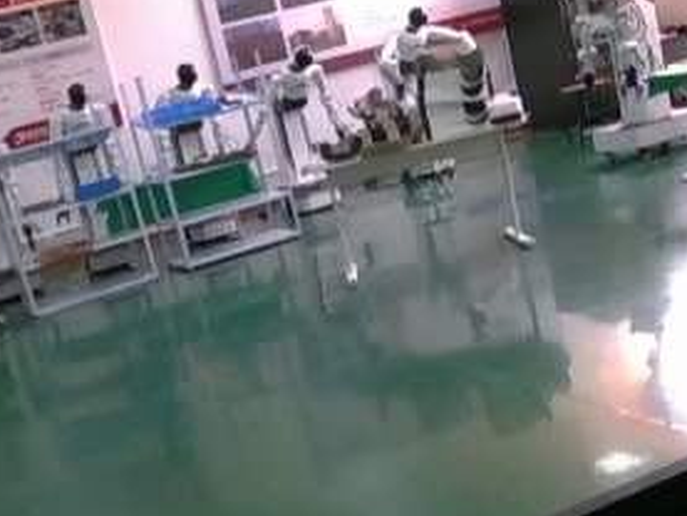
What distance separates point (274, 343) from point (660, 445), in feet? Roughly is fine.
Best guess: 7 feet.
Now determine: point (182, 23) or point (660, 445), which is farther from the camera?
That would be point (182, 23).
How far does the camera sit from point (274, 343), in feet? Roughly is fine.
Somewhere near 15 feet.
Between point (420, 383) and point (6, 348), how much farther out is the latter, in feet? Roughly is fine.
My estimate is 7 feet.
Distance of point (373, 172) from the lens, in feet? Roughly is fine.
The depth is 17 feet.
Please estimate how far point (420, 383) lies from point (182, 23). Use feet. Roughly is fine.
Approximately 16 feet.
